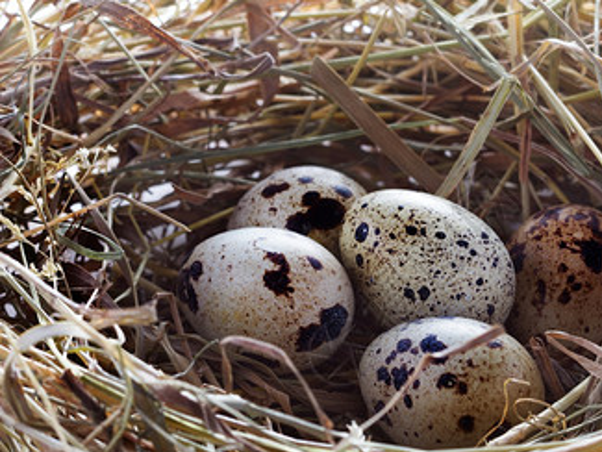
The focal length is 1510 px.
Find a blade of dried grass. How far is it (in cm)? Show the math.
Pixel: (375, 126)
Endpoints: (313, 60), (436, 189)
Size in the image = sqrt((436 - 313)**2 + (189 - 60)**2) = 178 px
Real size ~ 3.5 cm
Distance from the camera = focal length * real size / size in the image = 1510 * 3.5 / 178 = 29.7 cm
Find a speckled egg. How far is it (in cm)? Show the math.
Pixel: (447, 382)
Endpoints: (360, 380), (543, 386)
Size in the image = sqrt((543 - 360)**2 + (386 - 380)**2) = 183 px
Real size ~ 3.1 cm
Distance from the camera = focal length * real size / size in the image = 1510 * 3.1 / 183 = 25.6 cm
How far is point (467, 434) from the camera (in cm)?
25.8
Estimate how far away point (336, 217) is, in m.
0.290
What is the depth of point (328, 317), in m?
0.271
